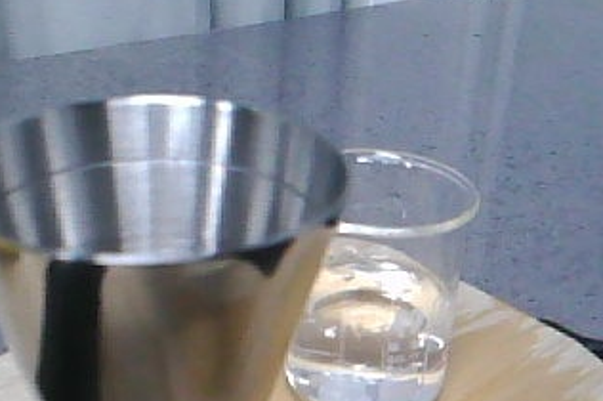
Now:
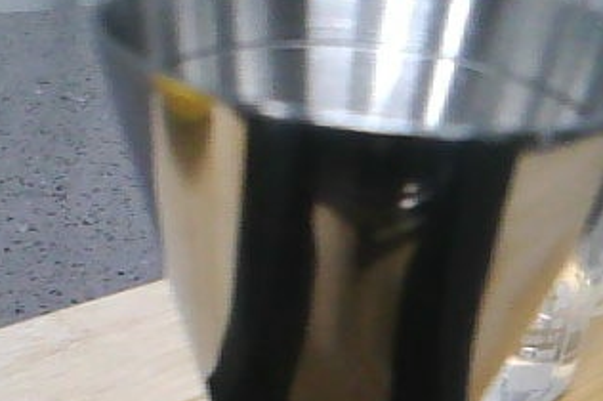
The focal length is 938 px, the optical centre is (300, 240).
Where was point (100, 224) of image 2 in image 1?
hidden
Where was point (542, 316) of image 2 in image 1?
[402, 339]
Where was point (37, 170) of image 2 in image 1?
out of view
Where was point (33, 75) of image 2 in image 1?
out of view
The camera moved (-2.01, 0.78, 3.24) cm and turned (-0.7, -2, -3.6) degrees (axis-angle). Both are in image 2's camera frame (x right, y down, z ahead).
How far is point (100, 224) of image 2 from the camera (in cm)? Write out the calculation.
Match in image 1: hidden, so can't triangulate
Estimated depth: about 32.0 cm
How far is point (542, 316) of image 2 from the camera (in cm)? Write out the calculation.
Match in image 1: (402, 339)
Lens distortion: small
Corrected for the turn = (402, 339) rotated by (0.7, 2, 3.6) degrees = (429, 335)
Parallax in x = 429 - 542 = -113 px
Pixels from centre = 429 - 300 = 129 px
Depth = (focal length * move right - pixels from centre * move ahead) / parallax = (938 * (-2.01) - 129 * 3.24) / (-113) = (-1885.38 - 417.96) / (-113) = -2303.34 / (-113) = 20.4 cm
